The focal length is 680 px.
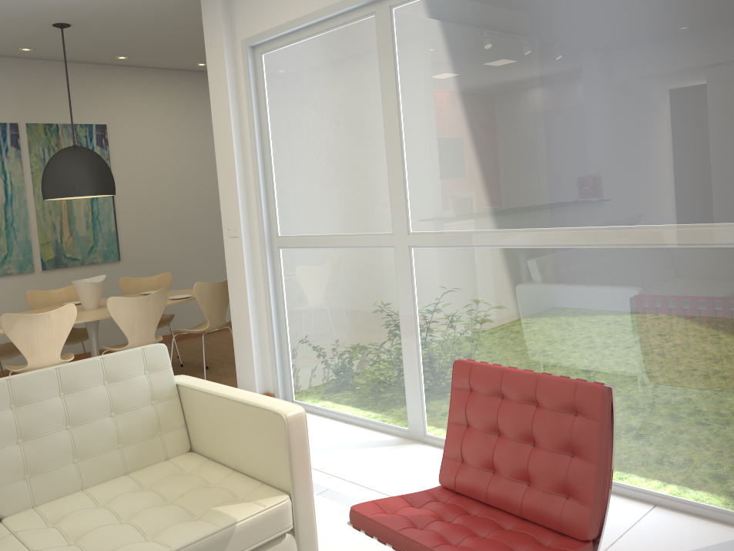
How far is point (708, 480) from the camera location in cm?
298

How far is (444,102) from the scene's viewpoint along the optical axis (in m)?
3.70

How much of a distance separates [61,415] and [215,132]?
2848mm

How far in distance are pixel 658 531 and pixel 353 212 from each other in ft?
8.02

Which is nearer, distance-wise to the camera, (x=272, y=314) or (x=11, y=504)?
(x=11, y=504)

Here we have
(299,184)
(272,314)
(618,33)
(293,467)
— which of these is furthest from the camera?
(272,314)

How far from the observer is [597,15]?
3011 mm

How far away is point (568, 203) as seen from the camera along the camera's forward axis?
10.7ft

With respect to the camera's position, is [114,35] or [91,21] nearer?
[91,21]

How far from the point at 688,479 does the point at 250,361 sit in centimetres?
313

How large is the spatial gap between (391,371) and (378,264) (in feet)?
2.22

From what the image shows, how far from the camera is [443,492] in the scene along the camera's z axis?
2.72 m

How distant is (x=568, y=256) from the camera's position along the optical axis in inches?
130

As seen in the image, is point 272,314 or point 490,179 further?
point 272,314

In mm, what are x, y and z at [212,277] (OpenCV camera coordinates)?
(-1894, 15, 8431)

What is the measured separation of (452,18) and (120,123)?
5111mm

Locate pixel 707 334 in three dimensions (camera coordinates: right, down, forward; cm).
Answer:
(144, 25, 288)

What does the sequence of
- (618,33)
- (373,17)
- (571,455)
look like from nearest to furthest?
1. (571,455)
2. (618,33)
3. (373,17)

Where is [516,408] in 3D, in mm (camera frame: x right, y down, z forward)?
(550, 486, 2535)

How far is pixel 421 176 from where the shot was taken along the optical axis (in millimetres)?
3899

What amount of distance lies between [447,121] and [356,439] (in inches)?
80.2

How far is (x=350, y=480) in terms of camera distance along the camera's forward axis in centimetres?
373

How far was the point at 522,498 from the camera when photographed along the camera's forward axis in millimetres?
2452
